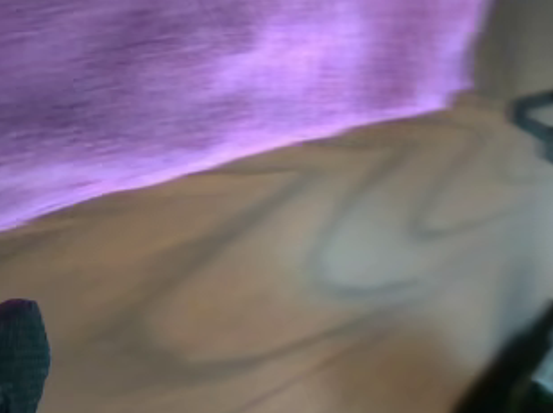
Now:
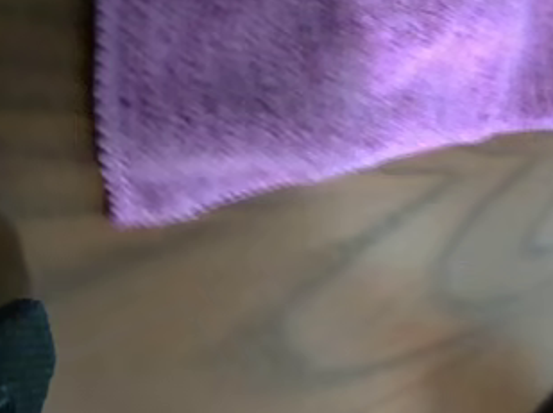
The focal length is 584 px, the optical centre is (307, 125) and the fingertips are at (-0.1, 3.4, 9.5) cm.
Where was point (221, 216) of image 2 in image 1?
[41, 226]
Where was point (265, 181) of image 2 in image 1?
[91, 189]
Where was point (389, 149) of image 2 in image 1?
[227, 151]
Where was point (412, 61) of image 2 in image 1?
[232, 69]
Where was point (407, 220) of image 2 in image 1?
[266, 217]
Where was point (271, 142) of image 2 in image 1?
[88, 153]
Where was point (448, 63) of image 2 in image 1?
[275, 67]
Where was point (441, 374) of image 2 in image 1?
[342, 360]
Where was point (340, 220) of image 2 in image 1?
[187, 221]
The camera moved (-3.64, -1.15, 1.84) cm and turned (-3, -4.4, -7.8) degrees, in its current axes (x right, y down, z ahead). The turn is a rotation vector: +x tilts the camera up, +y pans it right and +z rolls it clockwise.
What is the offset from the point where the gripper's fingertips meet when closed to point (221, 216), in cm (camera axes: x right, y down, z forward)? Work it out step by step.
Match in image 1: (41, 226)
Lens distortion: small
With the camera's turn undone = (41, 226) rotated by (3, 4.4, 7.8) degrees = (86, 160)
Shift in x = 86 − 221 = -135 px
Pixels from centre = 86 − 307 = -221 px
Depth = (focal length × move right − pixels from centre × move ahead) / shift = (584 × (-3.64) − (-221) × 1.84) / (-135) = (-2125.76 − (-406.64)) / (-135) = -1719.12 / (-135) = 12.7 cm
Right of the camera = (x − centre x) × depth / focal length = (221 − 307) × 12.7 / 584 = -1.9 cm
Down from the camera = (y − centre y) × depth / focal length = (216 − 125) × 12.7 / 584 = 2.0 cm
From the fingertips = (right, down, depth) − fingertips = (-1.9, 2.0, 12.7) − (-0.1, 3.4, 9.5) = (-1.8, -1.4, 3.2) cm
Between the fingers? no
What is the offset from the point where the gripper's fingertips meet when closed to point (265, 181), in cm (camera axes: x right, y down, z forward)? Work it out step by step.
Match in image 1: (91, 189)
Lens distortion: small
With the camera's turn undone = (91, 189) rotated by (3, 4.4, 7.8) degrees = (137, 131)
Shift in x = 137 − 265 = -128 px
Pixels from centre = 137 − 307 = -170 px
Depth = (focal length × move right − pixels from centre × move ahead) / shift = (584 × (-3.64) − (-170) × 1.84) / (-128) = (-2125.76 − (-312.8)) / (-128) = -1812.96 / (-128) = 14.2 cm
Right of the camera = (x − centre x) × depth / focal length = (265 − 307) × 14.2 / 584 = -1.0 cm
Down from the camera = (y − centre y) × depth / focal length = (181 − 125) × 14.2 / 584 = 1.4 cm
From the fingertips = (right, down, depth) − fingertips = (-1.0, 1.4, 14.2) − (-0.1, 3.4, 9.5) = (-0.9, -2.0, 4.7) cm
Between the fingers? no
